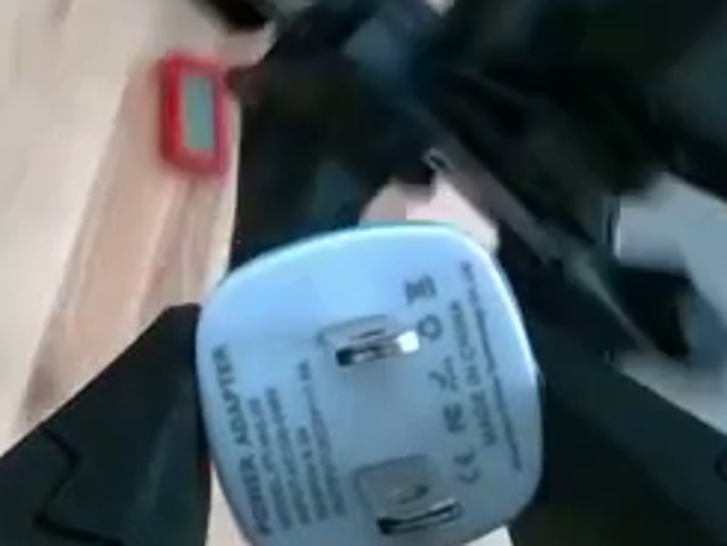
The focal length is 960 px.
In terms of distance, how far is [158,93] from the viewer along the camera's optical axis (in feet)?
1.648

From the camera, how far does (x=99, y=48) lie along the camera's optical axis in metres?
0.481

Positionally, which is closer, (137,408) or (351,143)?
(137,408)

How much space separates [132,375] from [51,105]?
399mm

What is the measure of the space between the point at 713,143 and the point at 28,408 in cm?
31.1

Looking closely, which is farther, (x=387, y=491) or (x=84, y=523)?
(x=387, y=491)

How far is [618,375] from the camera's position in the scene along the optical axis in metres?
0.092

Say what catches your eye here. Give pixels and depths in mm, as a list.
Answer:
- white-and-blue plug [366, 390]: 88 mm

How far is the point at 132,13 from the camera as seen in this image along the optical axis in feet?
1.651

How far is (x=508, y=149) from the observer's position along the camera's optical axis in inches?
8.96

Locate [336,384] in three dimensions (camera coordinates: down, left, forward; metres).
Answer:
(0.010, 0.003, 0.088)

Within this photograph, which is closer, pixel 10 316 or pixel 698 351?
pixel 698 351

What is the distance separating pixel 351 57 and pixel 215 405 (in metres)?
0.118

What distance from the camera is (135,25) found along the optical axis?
50.2 centimetres

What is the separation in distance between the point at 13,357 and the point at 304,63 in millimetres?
259

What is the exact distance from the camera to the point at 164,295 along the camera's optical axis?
18.63 inches

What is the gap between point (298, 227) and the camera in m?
0.207

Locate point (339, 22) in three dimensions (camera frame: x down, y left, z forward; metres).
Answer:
(-0.052, 0.005, 0.196)
